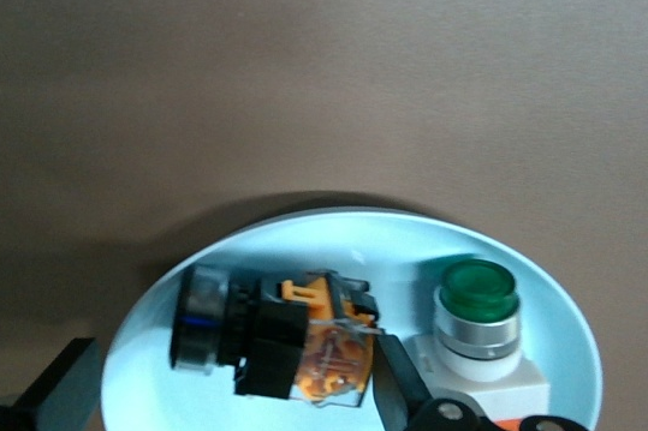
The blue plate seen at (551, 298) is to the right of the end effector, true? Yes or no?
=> Yes.
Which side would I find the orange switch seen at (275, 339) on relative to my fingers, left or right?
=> From what I can see, right.
